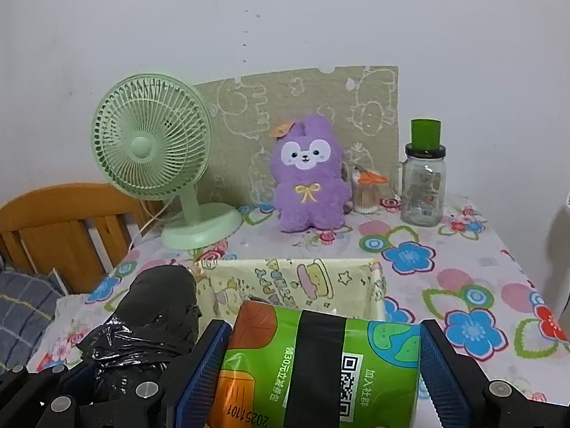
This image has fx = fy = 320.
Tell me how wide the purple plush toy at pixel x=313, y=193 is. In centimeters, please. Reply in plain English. From the image, the width of the purple plush toy at pixel x=313, y=193 is estimated at 12.2 centimeters.
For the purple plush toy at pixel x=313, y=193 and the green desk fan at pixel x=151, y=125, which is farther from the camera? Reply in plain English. Of the purple plush toy at pixel x=313, y=193 and the green desk fan at pixel x=151, y=125, the more remote from the camera is the purple plush toy.
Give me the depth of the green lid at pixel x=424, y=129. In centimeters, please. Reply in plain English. The green lid at pixel x=424, y=129 has a depth from the camera of 48.4 centimeters.
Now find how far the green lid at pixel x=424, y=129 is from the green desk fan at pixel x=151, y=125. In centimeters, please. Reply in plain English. The green desk fan at pixel x=151, y=125 and the green lid at pixel x=424, y=129 sit about 43.0 centimeters from each other.
